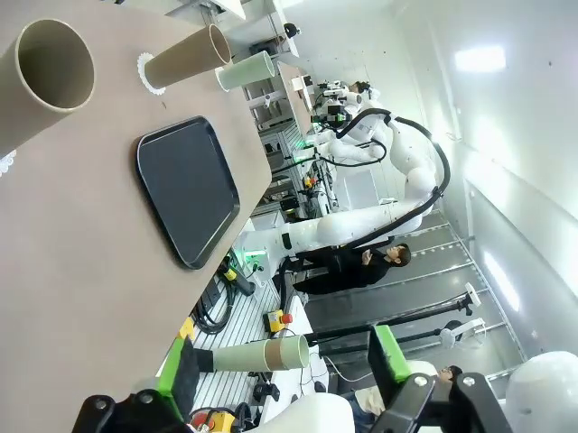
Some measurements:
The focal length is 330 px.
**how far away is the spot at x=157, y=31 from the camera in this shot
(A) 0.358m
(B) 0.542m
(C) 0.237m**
B

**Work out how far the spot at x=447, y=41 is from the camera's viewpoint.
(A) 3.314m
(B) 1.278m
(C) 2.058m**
A

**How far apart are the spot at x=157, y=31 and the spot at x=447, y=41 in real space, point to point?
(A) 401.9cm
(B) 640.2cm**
A

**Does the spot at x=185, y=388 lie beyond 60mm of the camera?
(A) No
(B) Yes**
B

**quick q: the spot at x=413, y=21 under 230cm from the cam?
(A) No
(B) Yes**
A

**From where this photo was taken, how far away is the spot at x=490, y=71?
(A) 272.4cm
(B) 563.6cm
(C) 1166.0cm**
A

